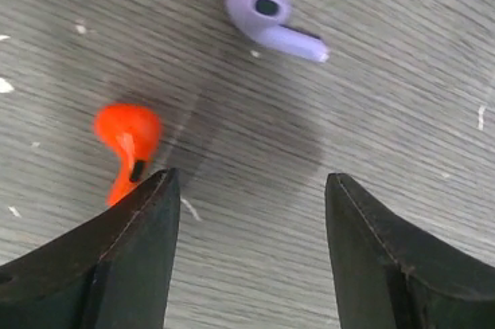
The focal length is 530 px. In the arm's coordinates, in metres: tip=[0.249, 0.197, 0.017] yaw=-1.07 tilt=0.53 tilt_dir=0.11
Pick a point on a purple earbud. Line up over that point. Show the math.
Purple earbud: at (256, 3)
Spot straight below the gripper: (246, 172)
Error right in the image: about -0.001 m
Error up in the image: about 0.053 m
Image right, in the arm's axes = (cos(yaw), sin(yaw)) = (cos(-1.07), sin(-1.07)) = (0.480, -0.877)
Image up, in the arm's axes = (-sin(yaw), cos(yaw)) = (0.877, 0.480)
Move = error right * image right + error up * image up = -0.001 * (0.480, -0.877) + 0.053 * (0.877, 0.480) = (0.046, 0.026) m
Target = tip + move = (0.249, 0.197) + (0.046, 0.026) = (0.295, 0.223) m
Distance to move = sqrt(0.046^2 + 0.026^2) = 0.053 m
Lined up before moving (within 0.02 m)? 0.053 >= 0.02, so no
